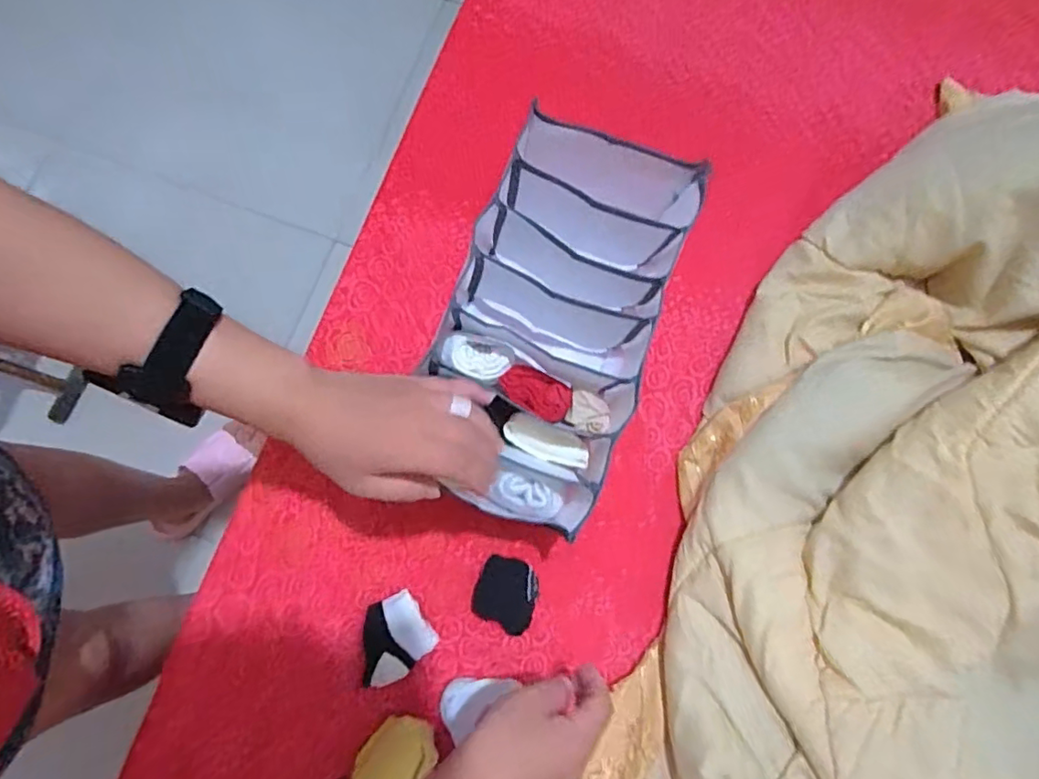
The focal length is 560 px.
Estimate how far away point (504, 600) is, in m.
0.520
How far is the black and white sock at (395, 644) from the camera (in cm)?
51.6
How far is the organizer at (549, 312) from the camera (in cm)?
52.9
